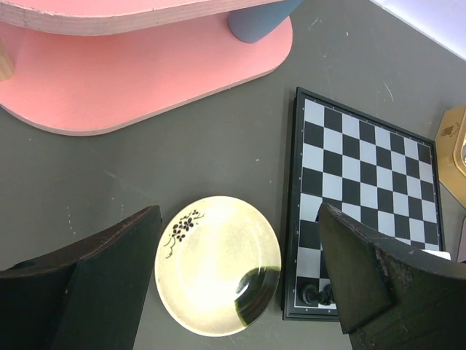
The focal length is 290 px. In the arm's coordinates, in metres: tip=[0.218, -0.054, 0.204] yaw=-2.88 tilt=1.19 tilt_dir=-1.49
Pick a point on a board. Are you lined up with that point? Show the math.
Board: pixel (357, 163)
Where the gripper would land if lowered straight down: (169, 234)
Gap right in the image ≈ 0.274 m
Gap up in the image ≈ 0.115 m
Image right, in the arm's axes = (cos(yaw), sin(yaw)) = (cos(-2.88), sin(-2.88)) = (-0.966, -0.259)
Image up, in the arm's axes = (-sin(yaw), cos(yaw)) = (0.259, -0.966)
Move = gap right · image right + gap up · image up = 0.274 · (-0.966, -0.259) + 0.115 · (0.259, -0.966) = (-0.235, -0.182) m
Goal = tip + move = (0.218, -0.054) + (-0.235, -0.182) = (-0.017, -0.236) m
Distance to move = √((-0.235)² + (-0.182)²) = 0.297 m
Lined up (within 0.02 m)? 0.297 ≥ 0.02, so no
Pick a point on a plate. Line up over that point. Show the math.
Plate: pixel (219, 259)
Where the gripper would land if lowered straight down: (169, 234)
Gap right in the image ≈ 0.061 m
Gap up in the image ≈ -0.026 m
Image right, in the arm's axes = (cos(yaw), sin(yaw)) = (cos(-2.88), sin(-2.88)) = (-0.966, -0.259)
Image up, in the arm's axes = (-sin(yaw), cos(yaw)) = (0.259, -0.966)
Move = gap right · image right + gap up · image up = 0.061 · (-0.966, -0.259) + (-0.026) · (0.259, -0.966) = (-0.066, 0.009) m
Goal = tip + move = (0.218, -0.054) + (-0.066, 0.009) = (0.152, -0.045) m
Distance to move = √((-0.066)² + 0.009²) = 0.067 m
Lined up before the move (within 0.02 m)? 0.067 ≥ 0.02, so no
